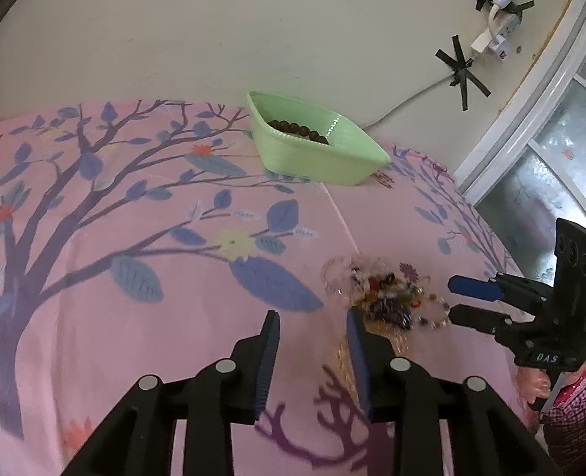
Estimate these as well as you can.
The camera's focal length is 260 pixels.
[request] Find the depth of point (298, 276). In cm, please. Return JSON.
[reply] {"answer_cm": 19.5}
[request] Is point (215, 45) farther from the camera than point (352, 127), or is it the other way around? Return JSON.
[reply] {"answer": "point (352, 127)"}
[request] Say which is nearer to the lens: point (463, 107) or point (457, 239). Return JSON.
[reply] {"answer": "point (457, 239)"}
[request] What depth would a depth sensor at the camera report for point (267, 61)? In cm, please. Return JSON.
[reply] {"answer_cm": 31.0}
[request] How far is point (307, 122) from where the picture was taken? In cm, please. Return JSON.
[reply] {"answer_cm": 38.6}
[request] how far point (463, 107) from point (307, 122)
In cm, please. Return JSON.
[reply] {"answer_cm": 39.6}
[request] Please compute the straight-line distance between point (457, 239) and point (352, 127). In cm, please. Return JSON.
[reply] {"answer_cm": 24.5}
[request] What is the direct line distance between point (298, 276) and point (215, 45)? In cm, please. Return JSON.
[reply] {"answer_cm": 32.1}
